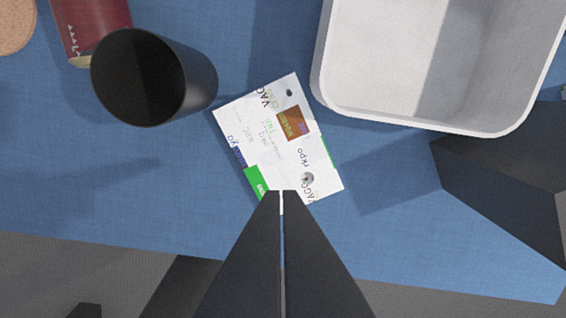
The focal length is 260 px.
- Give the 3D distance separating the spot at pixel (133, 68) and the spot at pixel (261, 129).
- 11.7 centimetres
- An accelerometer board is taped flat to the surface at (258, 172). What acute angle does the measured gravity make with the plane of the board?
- 90°
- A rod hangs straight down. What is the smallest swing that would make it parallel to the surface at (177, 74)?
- 90°
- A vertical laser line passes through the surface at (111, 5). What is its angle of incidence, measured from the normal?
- 62°
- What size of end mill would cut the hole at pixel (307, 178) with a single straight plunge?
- 1.5 centimetres
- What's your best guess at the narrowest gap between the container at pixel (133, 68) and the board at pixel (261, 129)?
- 0.7 centimetres
